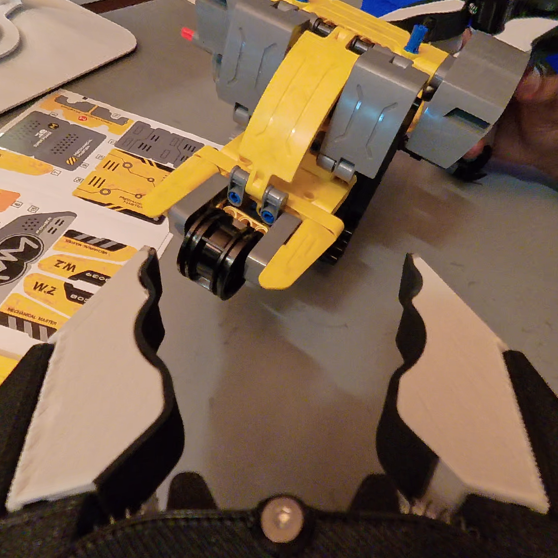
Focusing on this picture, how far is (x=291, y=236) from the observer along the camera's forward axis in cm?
14.3

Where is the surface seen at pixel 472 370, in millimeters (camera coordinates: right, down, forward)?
(43, 21, 80)

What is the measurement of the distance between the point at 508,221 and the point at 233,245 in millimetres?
274

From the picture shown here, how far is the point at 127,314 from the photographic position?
97mm

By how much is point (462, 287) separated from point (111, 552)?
250mm

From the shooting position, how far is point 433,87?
5.45 inches

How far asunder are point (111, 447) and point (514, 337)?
24.7cm

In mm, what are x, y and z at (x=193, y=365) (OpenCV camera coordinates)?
(-41, 42, 177)

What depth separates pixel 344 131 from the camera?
0.137m

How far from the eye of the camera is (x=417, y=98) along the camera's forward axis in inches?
5.38

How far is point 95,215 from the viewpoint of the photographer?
21.6 cm

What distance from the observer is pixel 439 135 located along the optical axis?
140 millimetres

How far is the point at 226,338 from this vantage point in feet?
0.619

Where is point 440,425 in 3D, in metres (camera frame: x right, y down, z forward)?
(0.031, 0.028, 0.068)

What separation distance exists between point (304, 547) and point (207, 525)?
0.045 ft

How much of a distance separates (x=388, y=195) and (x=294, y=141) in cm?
17.8

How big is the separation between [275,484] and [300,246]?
4.00 inches

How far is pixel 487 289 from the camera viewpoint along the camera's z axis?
25.2 cm
